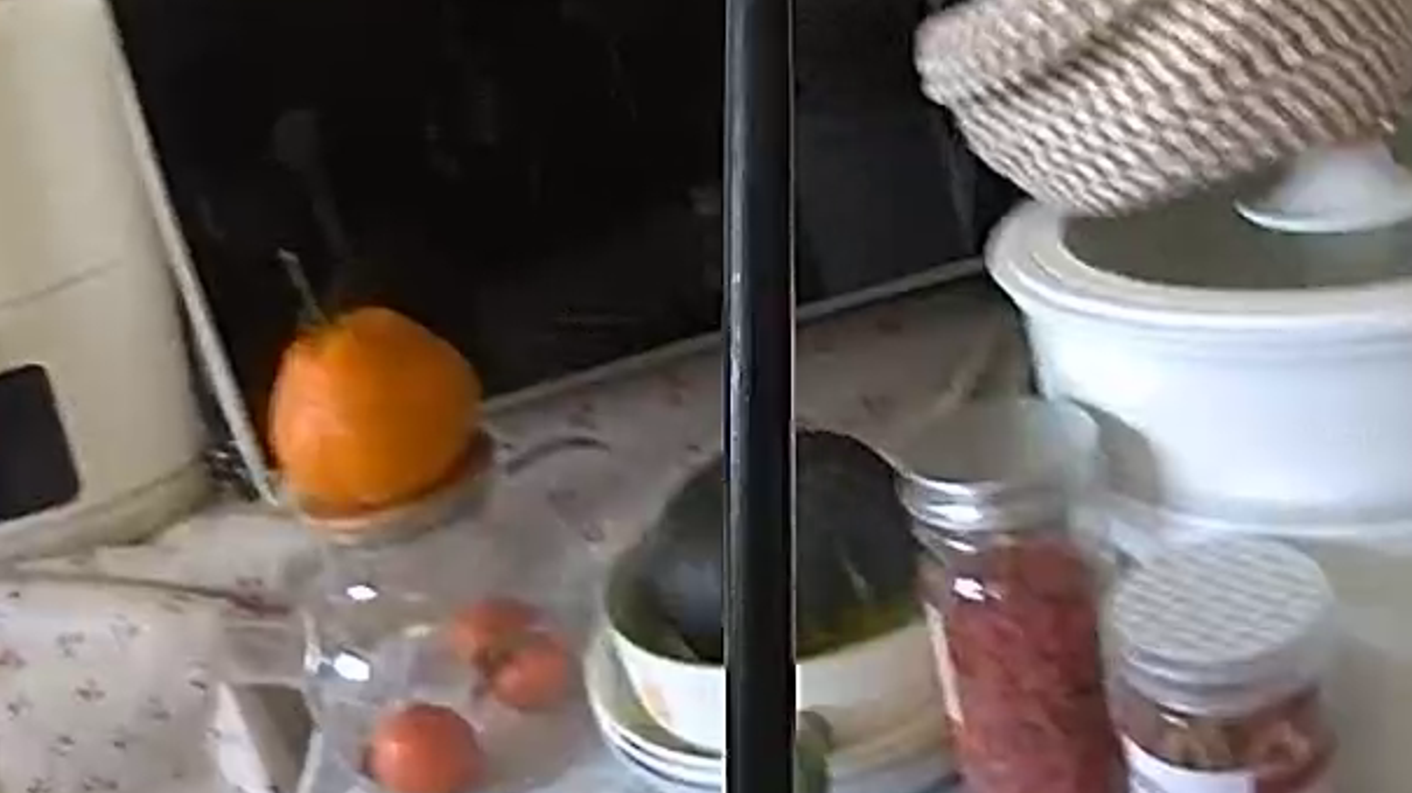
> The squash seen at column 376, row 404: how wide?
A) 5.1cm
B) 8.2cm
B)
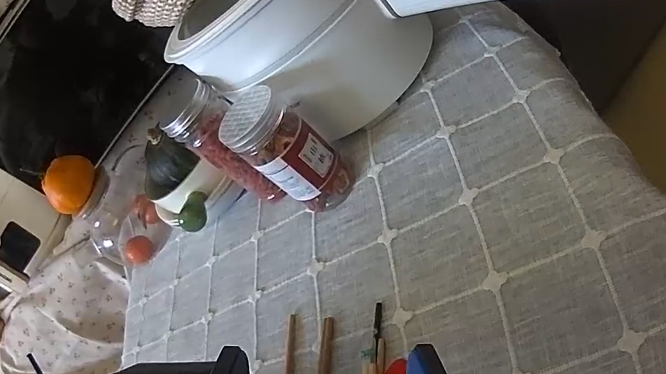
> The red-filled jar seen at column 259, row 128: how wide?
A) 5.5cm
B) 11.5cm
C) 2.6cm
A)
